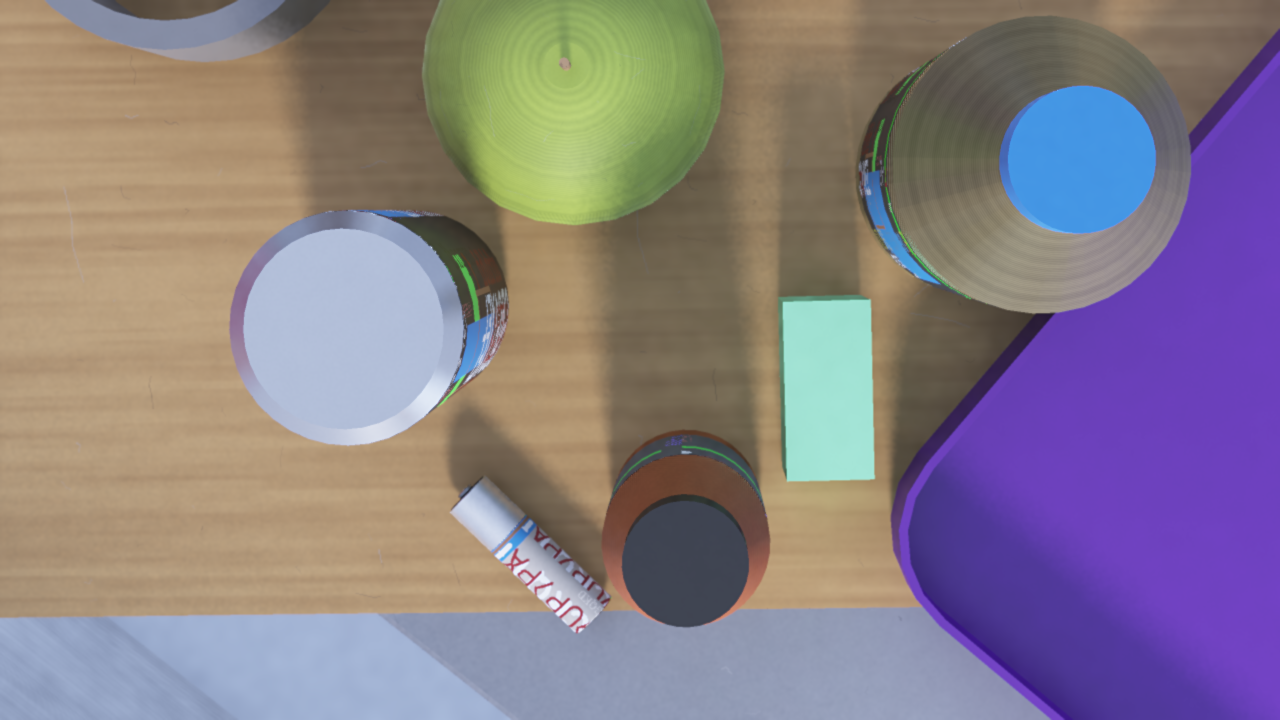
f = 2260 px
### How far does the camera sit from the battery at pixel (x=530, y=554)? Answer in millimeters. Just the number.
628

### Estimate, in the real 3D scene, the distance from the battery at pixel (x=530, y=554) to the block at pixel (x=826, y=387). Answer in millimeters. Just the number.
96

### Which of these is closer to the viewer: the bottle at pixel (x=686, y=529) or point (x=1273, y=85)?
bottle at pixel (x=686, y=529)

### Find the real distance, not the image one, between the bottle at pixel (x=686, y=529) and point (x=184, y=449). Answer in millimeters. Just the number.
181

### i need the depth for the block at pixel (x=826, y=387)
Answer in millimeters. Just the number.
602

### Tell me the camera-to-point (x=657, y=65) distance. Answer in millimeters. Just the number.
565

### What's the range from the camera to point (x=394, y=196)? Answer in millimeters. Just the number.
637

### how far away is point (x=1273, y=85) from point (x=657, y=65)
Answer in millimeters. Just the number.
182

